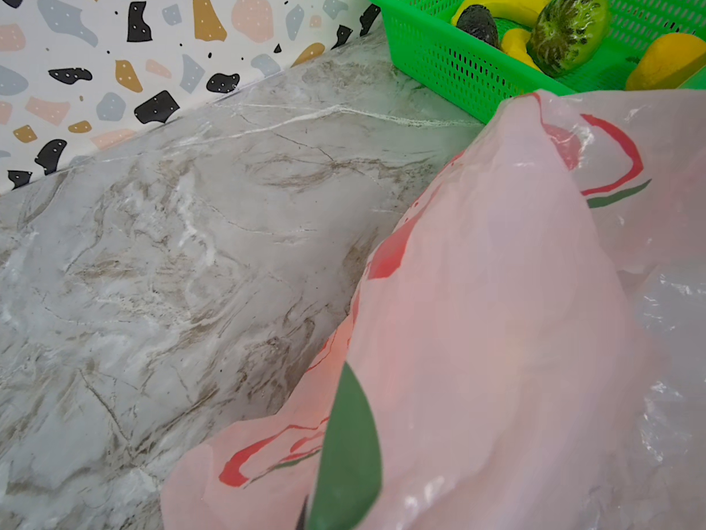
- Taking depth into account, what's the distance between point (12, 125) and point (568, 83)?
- ~659 millimetres.
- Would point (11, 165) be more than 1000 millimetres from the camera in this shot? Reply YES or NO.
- NO.
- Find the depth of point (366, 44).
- ~567 millimetres.
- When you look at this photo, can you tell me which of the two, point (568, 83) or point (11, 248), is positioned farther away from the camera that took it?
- Point (568, 83).
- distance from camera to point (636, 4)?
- ~476 millimetres.
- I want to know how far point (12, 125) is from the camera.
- ~449 millimetres.
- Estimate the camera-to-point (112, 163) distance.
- ~473 millimetres.
